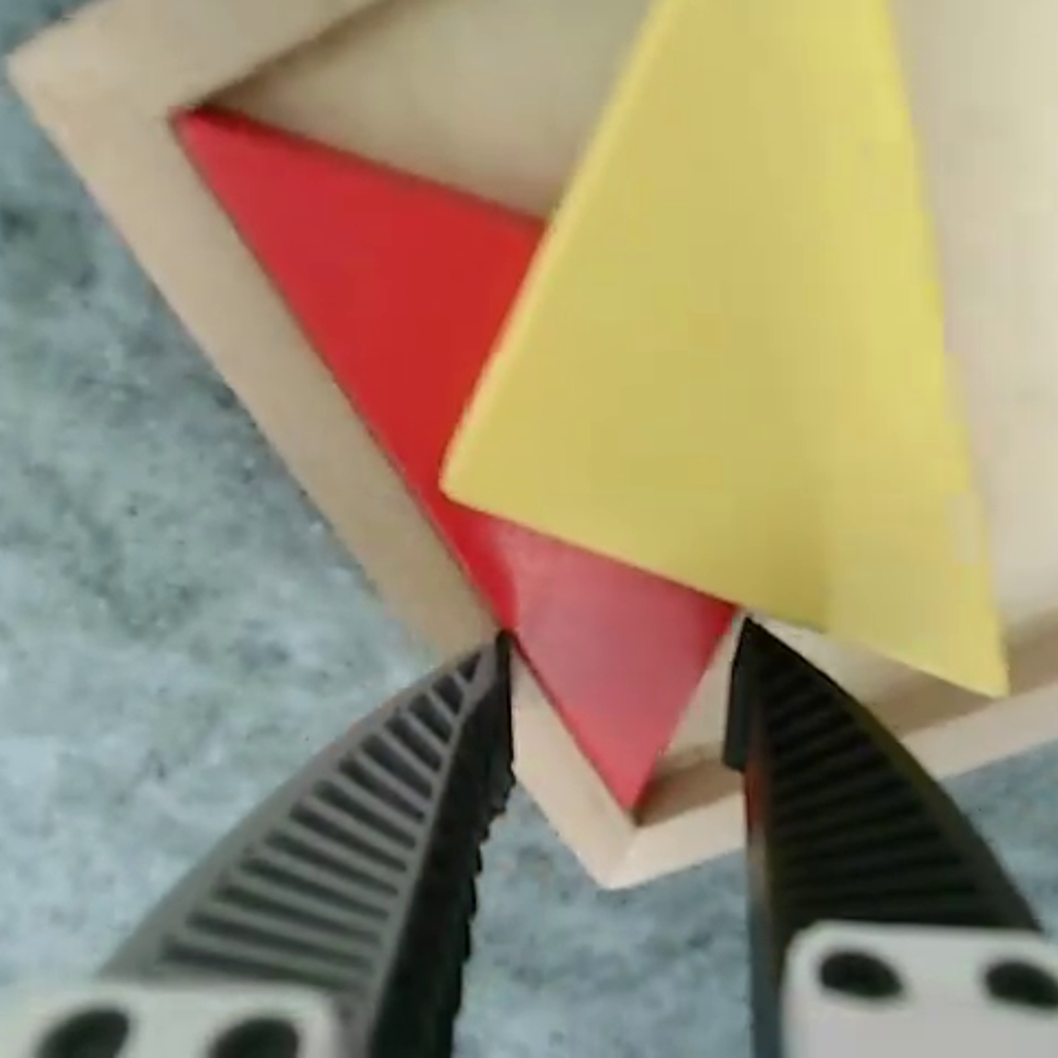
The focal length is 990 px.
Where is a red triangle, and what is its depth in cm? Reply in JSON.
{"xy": [397, 270], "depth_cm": 9.9}
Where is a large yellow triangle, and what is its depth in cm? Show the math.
Location: (710, 406)
Opposite edges: (719, 594), (903, 91)
Apparent size = √((903 − 719)² + (594 − 91)²) = 536 px
Physical size ≈ 5.6 cm
Depth = focal length × physical size / apparent size = 990 × 5.6 / 536 = 10.3 cm
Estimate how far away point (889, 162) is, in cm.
9.1
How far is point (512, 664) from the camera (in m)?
0.130
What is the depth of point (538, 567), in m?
0.121
